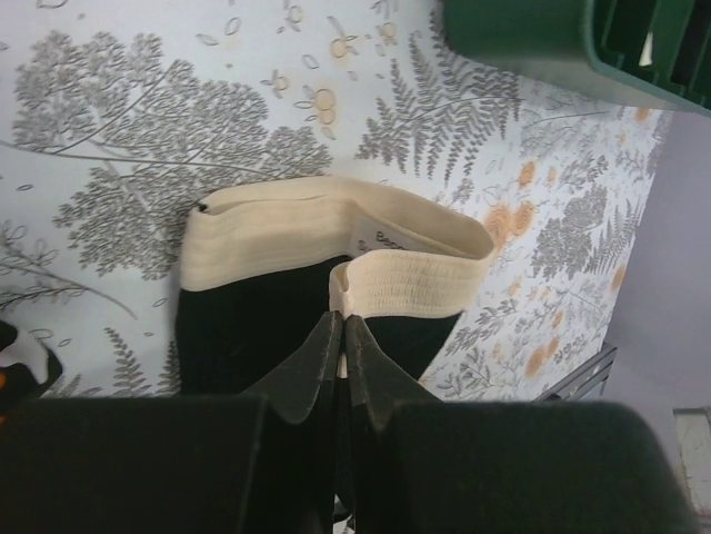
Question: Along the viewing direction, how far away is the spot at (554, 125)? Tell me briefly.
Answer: Estimated at 14 in.

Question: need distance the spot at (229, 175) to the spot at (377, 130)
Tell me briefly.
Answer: About 3 in apart.

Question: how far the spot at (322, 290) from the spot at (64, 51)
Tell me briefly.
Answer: It's about 6 in.

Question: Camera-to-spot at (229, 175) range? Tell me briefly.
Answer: The camera is 7 in from the spot at (229, 175).

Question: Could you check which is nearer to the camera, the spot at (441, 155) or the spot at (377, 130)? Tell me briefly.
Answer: Pretty sure it's the spot at (377, 130).

